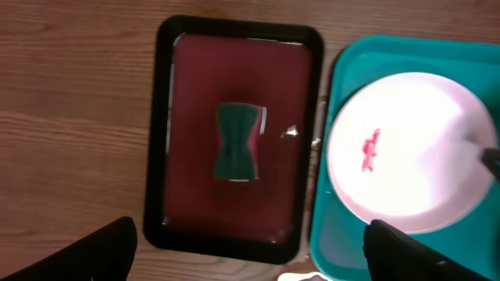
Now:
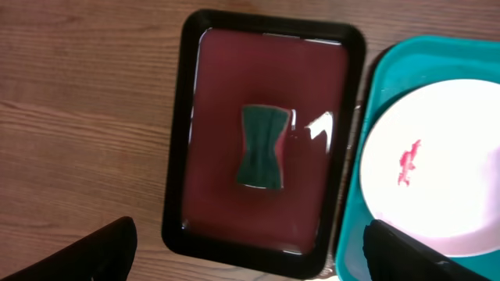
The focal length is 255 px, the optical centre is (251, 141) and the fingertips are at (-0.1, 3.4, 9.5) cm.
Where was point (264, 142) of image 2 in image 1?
[238, 137]
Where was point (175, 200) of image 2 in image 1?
[156, 197]
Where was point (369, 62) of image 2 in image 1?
[329, 61]
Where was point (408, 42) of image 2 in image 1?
[361, 41]
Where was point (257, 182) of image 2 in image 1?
[233, 174]
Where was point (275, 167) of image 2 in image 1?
[249, 160]
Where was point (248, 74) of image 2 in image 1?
[220, 75]
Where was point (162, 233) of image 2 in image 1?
[143, 232]
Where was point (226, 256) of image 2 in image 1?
[208, 248]
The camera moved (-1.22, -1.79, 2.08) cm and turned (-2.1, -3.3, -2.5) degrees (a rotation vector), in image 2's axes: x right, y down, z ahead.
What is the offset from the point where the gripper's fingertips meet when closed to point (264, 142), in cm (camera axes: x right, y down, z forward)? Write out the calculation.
In image 1: (238, 137)
Lens distortion: small
Without the rotation = (238, 137) rotated by (2.1, 3.3, 2.5) degrees = (253, 127)
Shift in y = 127 - 142 = -15 px
Pixels from centre = 127 - 141 = -14 px
Depth = (focal length * move down - pixels from centre * move ahead) / shift = (255 * (-1.79) - (-14) * 2.08) / (-15) = (-456.45 - (-29.12)) / (-15) = -427.33 / (-15) = 28.5 cm
Right of the camera = (x - centre x) * depth / focal length = (264 - 251) * 28.5 / 255 = 1.5 cm
Down from the camera = (y - centre y) * depth / focal length = (142 - 141) * 28.5 / 255 = 0.1 cm
From the fingertips = (right, down, depth) - fingertips = (1.5, 0.1, 28.5) - (-0.1, 3.4, 9.5) = (1.6, -3.3, 19.0) cm
Would closing now pinch that exact spot? no
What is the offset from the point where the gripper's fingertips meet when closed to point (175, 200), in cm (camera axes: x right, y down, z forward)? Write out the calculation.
In image 1: (156, 197)
Lens distortion: small
Without the rotation = (156, 197) rotated by (2.1, 3.3, 2.5) degrees = (171, 183)
Shift in y = 183 - 200 = -17 px
Pixels from centre = 183 - 141 = 42 px
Depth = (focal length * move down - pixels from centre * move ahead) / shift = (255 * (-1.79) - 42 * 2.08) / (-17) = (-456.45 - 87.36) / (-17) = -543.81 / (-17) = 32.0 cm
Right of the camera = (x - centre x) * depth / focal length = (175 - 251) * 32.0 / 255 = -9.5 cm
Down from the camera = (y - centre y) * depth / focal length = (200 - 141) * 32.0 / 255 = 7.4 cm
From the fingertips = (right, down, depth) - fingertips = (-9.5, 7.4, 32.0) - (-0.1, 3.4, 9.5) = (-9.4, 4.0, 22.5) cm
Would closing now pinch that exact spot? no
